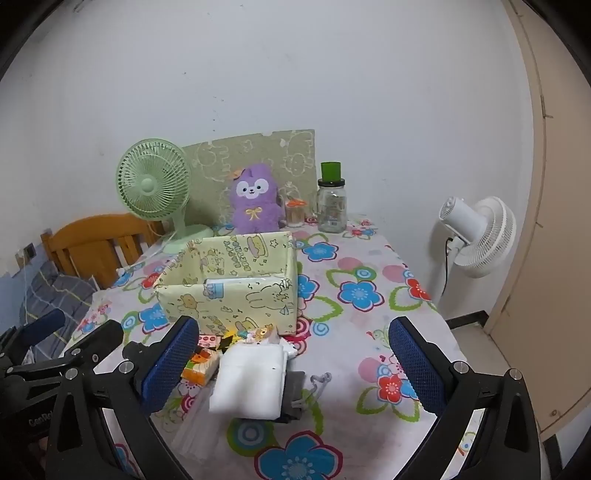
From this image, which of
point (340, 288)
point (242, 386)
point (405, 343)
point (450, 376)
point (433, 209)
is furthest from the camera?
point (433, 209)

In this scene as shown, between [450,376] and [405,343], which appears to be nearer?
[450,376]

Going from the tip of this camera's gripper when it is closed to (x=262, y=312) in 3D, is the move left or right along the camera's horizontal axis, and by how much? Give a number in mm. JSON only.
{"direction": "left", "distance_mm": 42}

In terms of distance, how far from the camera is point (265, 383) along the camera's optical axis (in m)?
0.188

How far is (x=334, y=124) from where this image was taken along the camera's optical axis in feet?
1.958

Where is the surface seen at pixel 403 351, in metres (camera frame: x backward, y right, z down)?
(-0.088, 0.050, 0.045)

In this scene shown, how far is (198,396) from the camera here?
224 mm

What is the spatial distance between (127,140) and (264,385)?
86.3cm

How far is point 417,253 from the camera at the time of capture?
80.1 cm

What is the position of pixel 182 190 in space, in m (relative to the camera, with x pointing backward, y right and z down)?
(-0.495, -0.273, -0.153)

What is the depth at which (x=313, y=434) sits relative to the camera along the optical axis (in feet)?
0.591

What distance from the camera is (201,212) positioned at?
719mm

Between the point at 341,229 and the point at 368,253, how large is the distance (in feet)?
0.434

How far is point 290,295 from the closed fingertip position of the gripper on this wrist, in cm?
14.4

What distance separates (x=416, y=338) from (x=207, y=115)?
74.2 centimetres

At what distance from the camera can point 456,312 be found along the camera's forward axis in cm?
100.8

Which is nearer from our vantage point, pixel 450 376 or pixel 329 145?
pixel 450 376

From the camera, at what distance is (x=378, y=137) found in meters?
0.610

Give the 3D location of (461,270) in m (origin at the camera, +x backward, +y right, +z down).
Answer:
(-0.598, 0.551, 0.058)

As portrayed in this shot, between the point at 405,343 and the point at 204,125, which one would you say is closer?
the point at 405,343

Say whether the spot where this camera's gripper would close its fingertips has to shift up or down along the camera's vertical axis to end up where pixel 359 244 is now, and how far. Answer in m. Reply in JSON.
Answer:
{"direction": "up", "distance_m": 0.056}

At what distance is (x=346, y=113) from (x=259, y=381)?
69.3cm

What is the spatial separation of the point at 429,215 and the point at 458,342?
83.5 cm

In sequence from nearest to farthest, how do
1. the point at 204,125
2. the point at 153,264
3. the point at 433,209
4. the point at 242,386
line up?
the point at 242,386, the point at 153,264, the point at 204,125, the point at 433,209

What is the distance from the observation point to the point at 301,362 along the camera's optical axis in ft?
0.882

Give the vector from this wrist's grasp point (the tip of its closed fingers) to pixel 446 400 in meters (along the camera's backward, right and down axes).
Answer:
(0.078, 0.051, 0.013)

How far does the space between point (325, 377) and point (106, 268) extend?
3.423 feet
